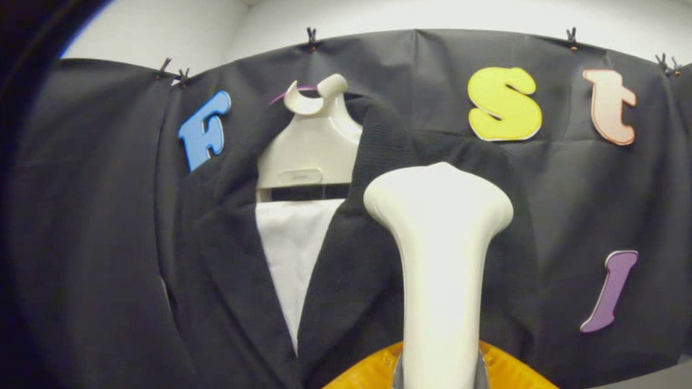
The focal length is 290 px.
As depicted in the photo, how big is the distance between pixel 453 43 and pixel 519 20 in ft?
0.88

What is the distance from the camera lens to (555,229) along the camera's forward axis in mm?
560

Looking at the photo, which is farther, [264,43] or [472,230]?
[264,43]

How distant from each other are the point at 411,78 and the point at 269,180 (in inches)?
23.20

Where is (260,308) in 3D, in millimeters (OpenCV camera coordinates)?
(-85, 110, 237)

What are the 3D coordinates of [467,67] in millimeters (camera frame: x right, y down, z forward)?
(291, -409, 670)

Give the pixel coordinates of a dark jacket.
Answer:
[237,286]

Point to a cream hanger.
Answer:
(311, 142)

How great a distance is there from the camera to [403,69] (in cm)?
71.9

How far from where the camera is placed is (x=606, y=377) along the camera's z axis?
0.45m

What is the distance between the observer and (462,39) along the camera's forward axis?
68.6cm

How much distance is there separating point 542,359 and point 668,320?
0.48 meters

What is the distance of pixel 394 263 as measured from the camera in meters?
0.21

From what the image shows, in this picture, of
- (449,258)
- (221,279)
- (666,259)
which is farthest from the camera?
(666,259)

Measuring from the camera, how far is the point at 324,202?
250 mm

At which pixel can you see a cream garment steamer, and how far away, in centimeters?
[438,295], 10.6 centimeters

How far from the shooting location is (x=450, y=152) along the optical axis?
0.803ft

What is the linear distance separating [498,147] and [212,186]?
0.929 ft

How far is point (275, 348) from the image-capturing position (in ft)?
0.72

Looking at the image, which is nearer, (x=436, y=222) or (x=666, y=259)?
(x=436, y=222)
